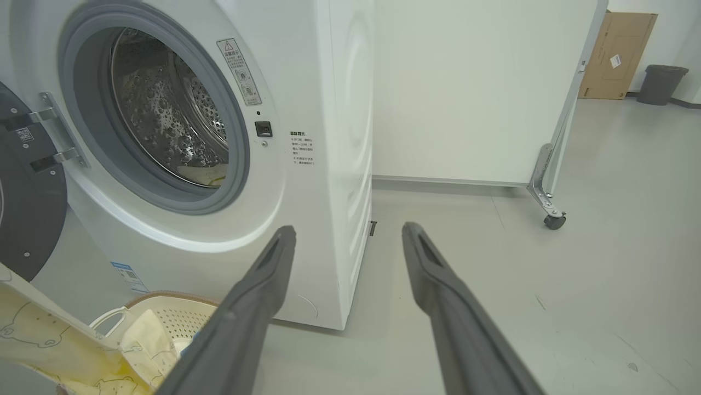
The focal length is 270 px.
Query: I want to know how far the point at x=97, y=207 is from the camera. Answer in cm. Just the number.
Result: 51.3
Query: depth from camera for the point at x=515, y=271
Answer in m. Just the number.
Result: 0.717
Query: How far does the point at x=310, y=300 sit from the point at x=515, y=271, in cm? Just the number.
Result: 55.0
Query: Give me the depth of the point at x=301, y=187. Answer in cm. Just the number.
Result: 38.3
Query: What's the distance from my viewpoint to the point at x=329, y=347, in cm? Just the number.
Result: 56.7
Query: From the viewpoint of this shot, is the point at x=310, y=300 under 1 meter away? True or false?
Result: true
